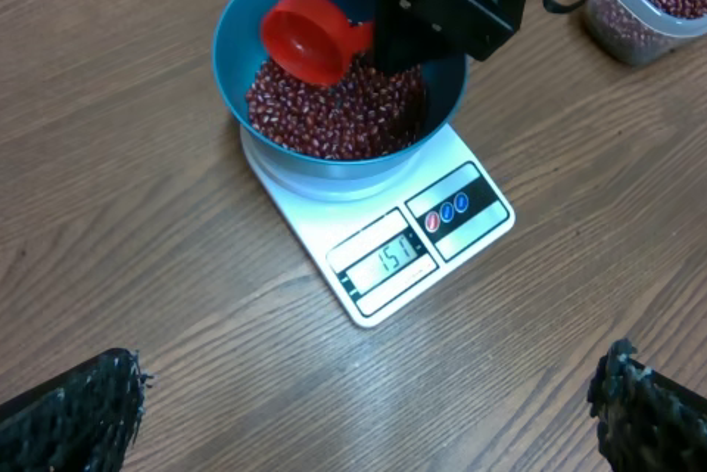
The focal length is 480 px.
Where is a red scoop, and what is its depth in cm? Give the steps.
Pixel: (311, 42)
Opposite edges: (267, 14), (351, 59)
Span in the image = √((351 − 267)² + (59 − 14)²) = 95 px
Physical span ≈ 6.3 cm
Depth = focal length × physical span / span in the image = 480 × 6.3 / 95 = 31.8 cm
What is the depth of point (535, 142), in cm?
42.0
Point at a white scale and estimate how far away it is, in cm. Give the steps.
Pixel: (391, 229)
Opposite edges: (296, 235), (453, 130)
Span in the image = √((453 − 296)² + (235 − 130)²) = 189 px
Physical span ≈ 15.0 cm
Depth = focal length × physical span / span in the image = 480 × 15.0 / 189 = 38.1 cm
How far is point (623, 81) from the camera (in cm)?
45.4
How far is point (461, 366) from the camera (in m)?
0.345
